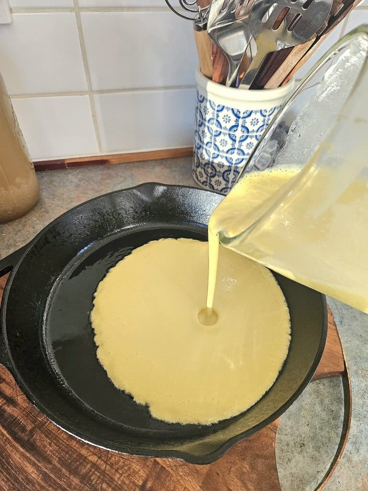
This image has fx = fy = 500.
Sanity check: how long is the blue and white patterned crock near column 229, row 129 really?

~6.4 inches

